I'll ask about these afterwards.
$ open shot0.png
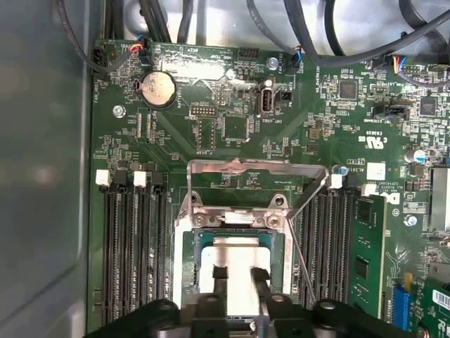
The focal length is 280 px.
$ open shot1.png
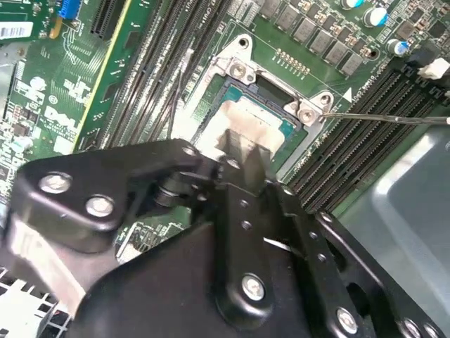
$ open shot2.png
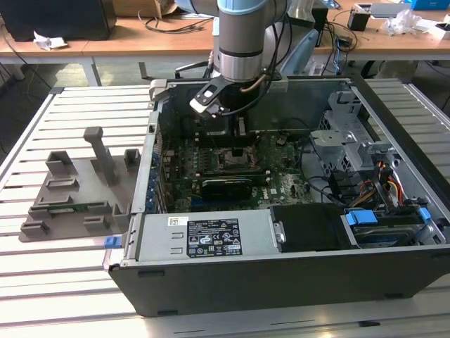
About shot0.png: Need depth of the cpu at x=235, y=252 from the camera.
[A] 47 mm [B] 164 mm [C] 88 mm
B
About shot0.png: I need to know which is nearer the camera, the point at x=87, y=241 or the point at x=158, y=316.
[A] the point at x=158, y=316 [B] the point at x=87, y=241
A
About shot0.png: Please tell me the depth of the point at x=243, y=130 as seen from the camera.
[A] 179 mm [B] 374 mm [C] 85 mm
A
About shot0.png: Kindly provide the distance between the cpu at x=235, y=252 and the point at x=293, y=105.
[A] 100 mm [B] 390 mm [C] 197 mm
A
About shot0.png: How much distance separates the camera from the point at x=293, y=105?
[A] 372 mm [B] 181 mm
B
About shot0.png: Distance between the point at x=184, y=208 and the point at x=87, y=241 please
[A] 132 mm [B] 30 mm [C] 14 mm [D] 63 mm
D
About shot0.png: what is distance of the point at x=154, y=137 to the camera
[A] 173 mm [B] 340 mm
A
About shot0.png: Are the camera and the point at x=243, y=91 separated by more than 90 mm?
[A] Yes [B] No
A
